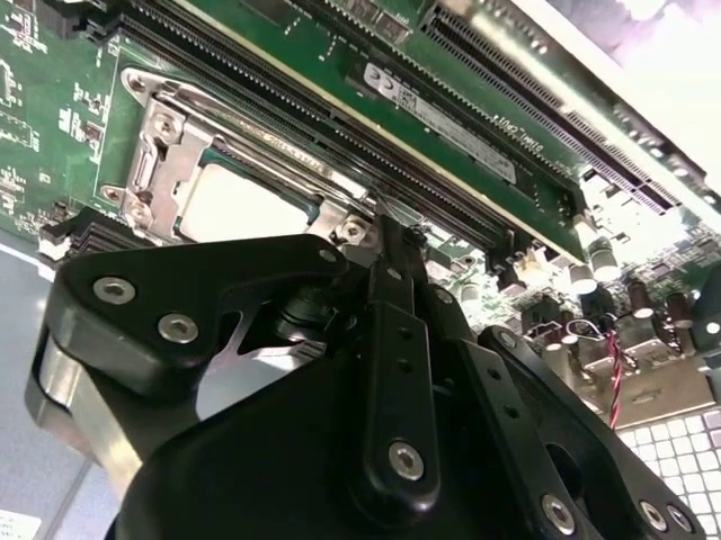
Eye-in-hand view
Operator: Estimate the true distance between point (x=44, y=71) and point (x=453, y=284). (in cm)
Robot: 16 cm
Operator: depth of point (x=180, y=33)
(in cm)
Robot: 12 cm
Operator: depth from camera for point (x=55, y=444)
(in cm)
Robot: 18 cm
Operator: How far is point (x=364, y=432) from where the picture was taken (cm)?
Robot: 6 cm
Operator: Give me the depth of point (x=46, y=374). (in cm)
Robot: 7 cm
